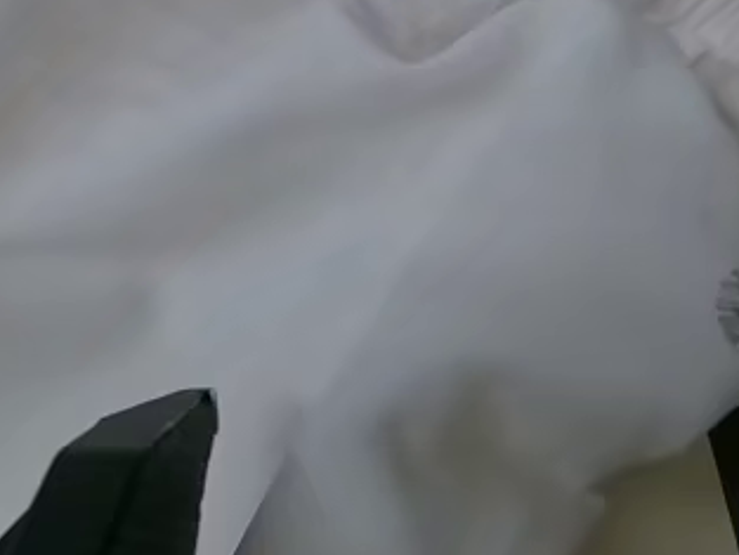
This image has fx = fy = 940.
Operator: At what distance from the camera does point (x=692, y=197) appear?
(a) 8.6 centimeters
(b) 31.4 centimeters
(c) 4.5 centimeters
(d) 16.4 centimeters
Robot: a
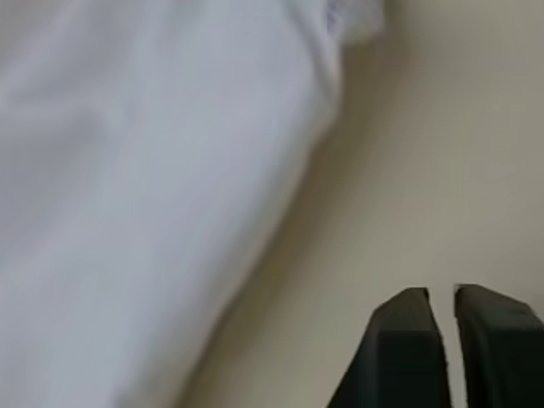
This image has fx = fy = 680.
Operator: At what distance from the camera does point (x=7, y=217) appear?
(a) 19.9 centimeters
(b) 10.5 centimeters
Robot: a
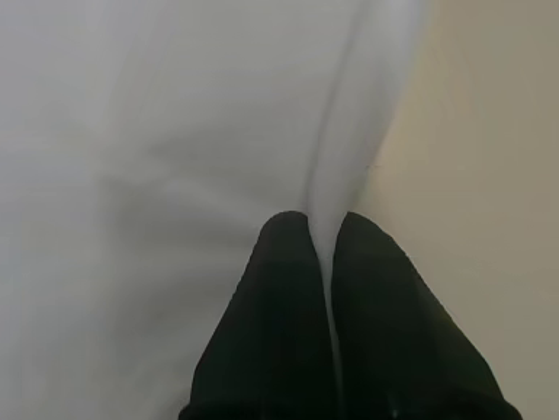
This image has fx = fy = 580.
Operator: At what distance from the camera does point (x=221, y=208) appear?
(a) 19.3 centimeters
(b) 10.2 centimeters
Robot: b
